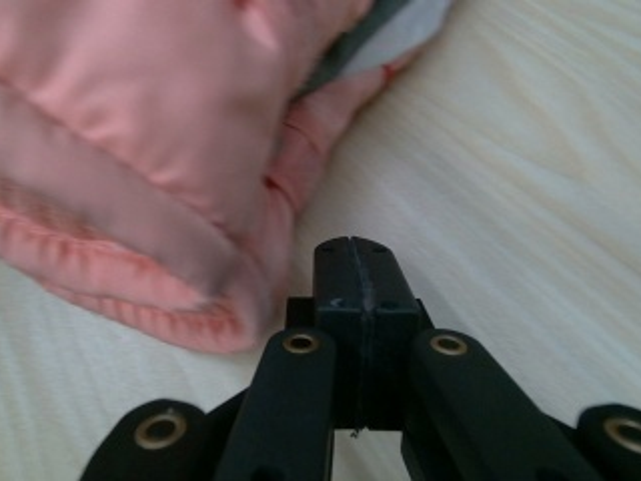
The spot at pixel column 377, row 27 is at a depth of 15 cm.
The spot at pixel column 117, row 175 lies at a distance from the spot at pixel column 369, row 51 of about 11 cm.
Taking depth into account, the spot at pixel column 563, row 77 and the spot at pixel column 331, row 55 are 8 cm apart.
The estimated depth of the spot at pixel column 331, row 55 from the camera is 14 cm.
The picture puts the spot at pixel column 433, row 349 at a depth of 7 cm.
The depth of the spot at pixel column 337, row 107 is 14 cm.
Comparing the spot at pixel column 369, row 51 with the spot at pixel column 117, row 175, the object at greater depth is the spot at pixel column 369, row 51.
